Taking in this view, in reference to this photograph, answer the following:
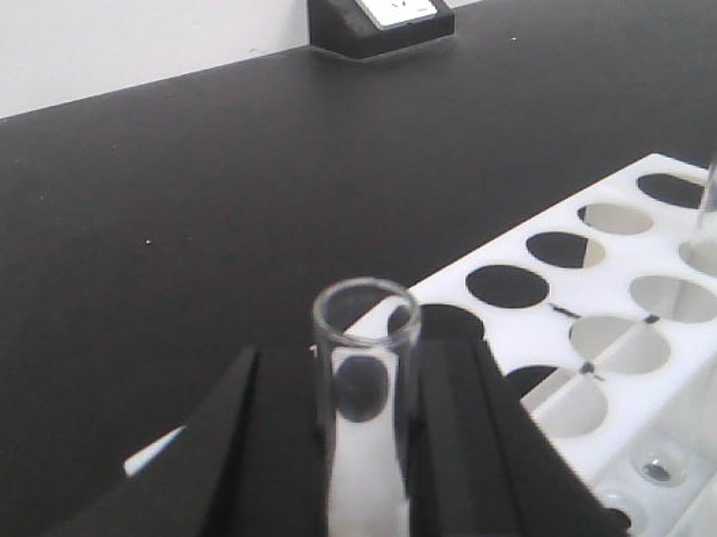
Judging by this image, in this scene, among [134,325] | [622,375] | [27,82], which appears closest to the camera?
[622,375]

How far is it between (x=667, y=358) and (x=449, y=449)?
0.360ft

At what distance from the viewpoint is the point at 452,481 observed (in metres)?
0.082

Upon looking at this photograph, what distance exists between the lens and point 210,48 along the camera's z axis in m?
0.689

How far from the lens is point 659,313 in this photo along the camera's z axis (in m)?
0.197

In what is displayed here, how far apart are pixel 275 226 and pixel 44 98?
31.9 cm

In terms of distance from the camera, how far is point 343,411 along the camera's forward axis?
0.097 metres

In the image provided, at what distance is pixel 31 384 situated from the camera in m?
0.315

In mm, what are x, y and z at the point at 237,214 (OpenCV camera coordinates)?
(-79, -36, 439)

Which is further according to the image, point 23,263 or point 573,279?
point 23,263

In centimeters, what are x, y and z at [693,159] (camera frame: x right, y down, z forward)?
(24.1, -7.9, 48.3)

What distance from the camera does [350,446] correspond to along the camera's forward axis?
0.327 ft

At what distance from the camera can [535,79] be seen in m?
0.638

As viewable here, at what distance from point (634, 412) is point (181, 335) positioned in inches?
9.32

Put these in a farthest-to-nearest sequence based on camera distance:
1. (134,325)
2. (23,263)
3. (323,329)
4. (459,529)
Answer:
1. (23,263)
2. (134,325)
3. (323,329)
4. (459,529)

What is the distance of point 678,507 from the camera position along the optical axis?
0.235 meters

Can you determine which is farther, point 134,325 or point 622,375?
point 134,325

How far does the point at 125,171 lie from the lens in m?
0.498

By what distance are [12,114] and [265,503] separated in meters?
0.616

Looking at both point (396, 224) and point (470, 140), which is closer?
point (396, 224)

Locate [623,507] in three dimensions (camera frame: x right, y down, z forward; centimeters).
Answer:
(8.9, 8.0, 23.3)

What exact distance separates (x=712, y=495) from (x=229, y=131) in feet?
1.492

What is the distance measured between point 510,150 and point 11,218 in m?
0.354
